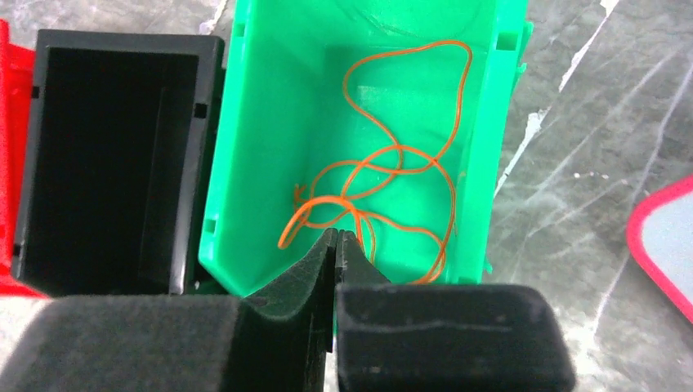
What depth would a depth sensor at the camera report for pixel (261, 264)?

193 millimeters

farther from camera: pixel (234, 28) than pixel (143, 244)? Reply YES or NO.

NO

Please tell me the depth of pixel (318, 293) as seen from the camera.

82 millimeters

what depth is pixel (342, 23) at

186 millimeters

